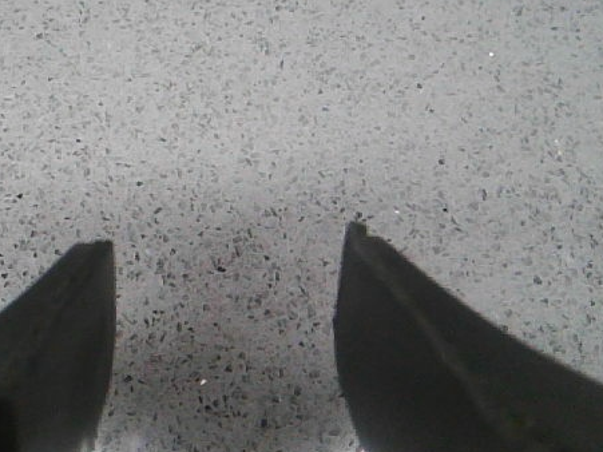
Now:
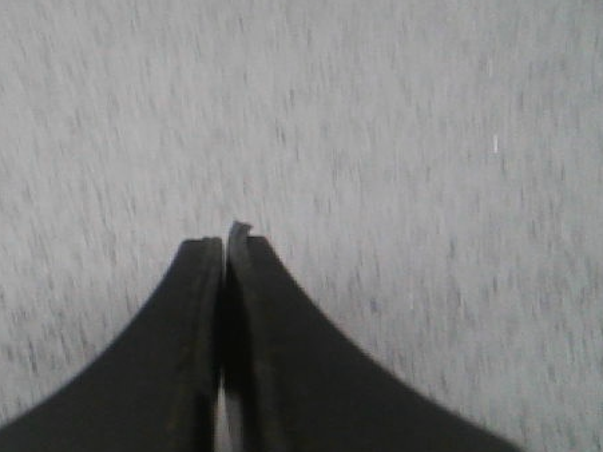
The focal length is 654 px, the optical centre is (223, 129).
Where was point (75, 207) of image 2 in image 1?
[46, 121]
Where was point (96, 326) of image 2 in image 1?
[70, 239]
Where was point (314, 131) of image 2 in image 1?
[300, 42]
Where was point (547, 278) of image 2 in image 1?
[539, 191]
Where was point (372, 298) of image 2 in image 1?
[356, 212]
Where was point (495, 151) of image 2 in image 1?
[489, 62]
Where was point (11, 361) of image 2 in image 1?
out of view
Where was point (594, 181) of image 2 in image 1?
[592, 91]
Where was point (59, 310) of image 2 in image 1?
[29, 223]
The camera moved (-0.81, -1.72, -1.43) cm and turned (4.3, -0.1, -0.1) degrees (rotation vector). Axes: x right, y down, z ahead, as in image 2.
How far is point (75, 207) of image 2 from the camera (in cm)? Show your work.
Same point in image 1: (46, 121)
Lens distortion: small
Corrected for the turn = (46, 121) rotated by (-4.3, 0.1, 0.1) degrees = (47, 170)
Disparity in y = 170 - 207 = -37 px
Pixels from centre = 170 - 129 = 41 px
Depth = (focal length × move down - pixels from centre × move ahead) / disparity = (654 × (-1.72) - 41 × (-1.43)) / (-37) = (-1124.88 - (-58.63)) / (-37) = -1066.25 / (-37) = 28.8 cm
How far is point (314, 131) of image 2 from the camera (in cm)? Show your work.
Same point in image 1: (300, 42)
Lens distortion: small
Corrected for the turn = (300, 42) rotated by (-4.3, 0.1, 0.1) degrees = (301, 92)
Disparity in y = 92 - 131 = -39 px
Pixels from centre = 92 - 129 = -37 px
Depth = (focal length × move down - pixels from centre × move ahead) / disparity = (654 × (-1.72) - (-37) × (-1.43)) / (-39) = (-1124.88 - 52.91) / (-39) = -1177.79 / (-39) = 30.2 cm
